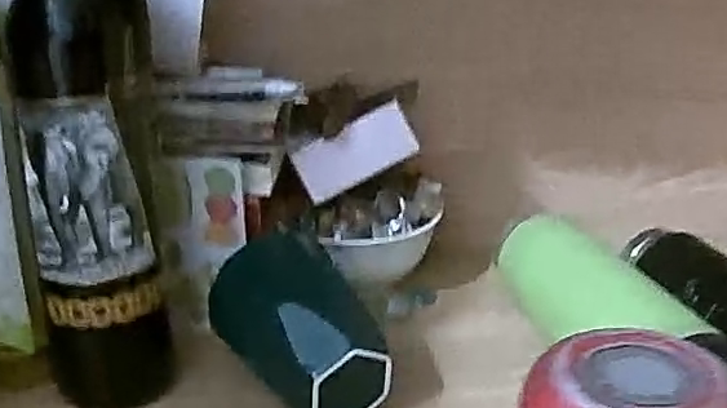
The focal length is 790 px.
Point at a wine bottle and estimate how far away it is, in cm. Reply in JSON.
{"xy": [83, 164], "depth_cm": 31.3}
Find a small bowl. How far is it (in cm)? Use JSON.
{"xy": [386, 229], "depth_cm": 46.5}
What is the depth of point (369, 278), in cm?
47.2
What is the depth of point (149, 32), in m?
0.33
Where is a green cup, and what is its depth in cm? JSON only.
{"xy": [593, 287], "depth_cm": 40.4}
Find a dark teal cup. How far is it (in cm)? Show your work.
Pixel: (305, 351)
Endpoints: (255, 376), (354, 291)
Size in pixels = sqrt((354 - 255)**2 + (376 - 291)**2) = 130 px
Actual size ~ 6.3 cm
Distance from the camera = focal length * actual size / size in pixels = 790 * 6.3 / 130 = 38.3 cm
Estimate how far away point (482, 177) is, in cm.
56.9
